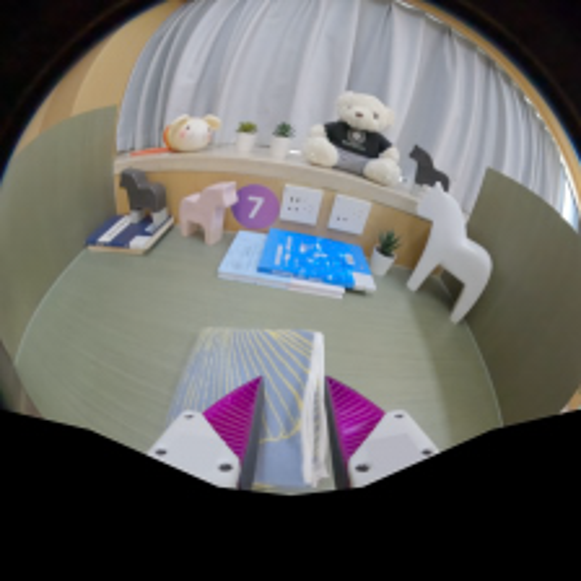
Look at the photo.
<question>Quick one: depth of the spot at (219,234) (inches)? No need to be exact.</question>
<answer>20 inches.</answer>
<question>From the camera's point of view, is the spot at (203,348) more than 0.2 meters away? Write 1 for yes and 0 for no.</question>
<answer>1</answer>
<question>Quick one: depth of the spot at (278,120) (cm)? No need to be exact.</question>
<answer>75 centimeters.</answer>
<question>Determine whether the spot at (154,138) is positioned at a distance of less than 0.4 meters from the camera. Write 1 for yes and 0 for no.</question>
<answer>0</answer>
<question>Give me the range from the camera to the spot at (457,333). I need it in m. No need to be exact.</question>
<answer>0.42 meters.</answer>
